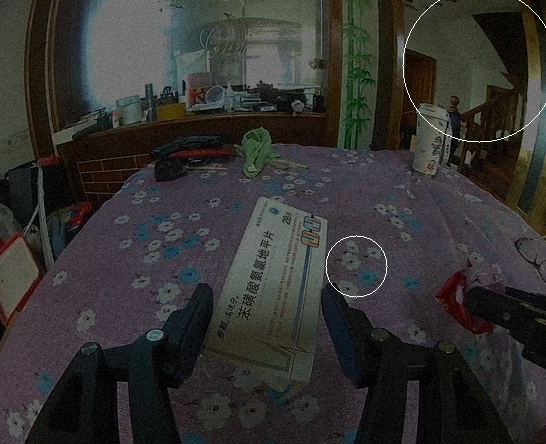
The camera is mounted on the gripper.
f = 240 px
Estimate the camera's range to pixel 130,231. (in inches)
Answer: 11.2
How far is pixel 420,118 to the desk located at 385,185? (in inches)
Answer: 9.2
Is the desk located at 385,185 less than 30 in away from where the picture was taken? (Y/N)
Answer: Y.
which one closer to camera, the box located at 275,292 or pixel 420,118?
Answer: box located at 275,292
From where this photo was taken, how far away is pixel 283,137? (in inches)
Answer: 29.9
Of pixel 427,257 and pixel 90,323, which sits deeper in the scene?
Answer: pixel 427,257
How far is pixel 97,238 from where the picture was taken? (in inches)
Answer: 10.4
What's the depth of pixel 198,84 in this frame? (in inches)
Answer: 30.5
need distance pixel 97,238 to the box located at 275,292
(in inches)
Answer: 11.3
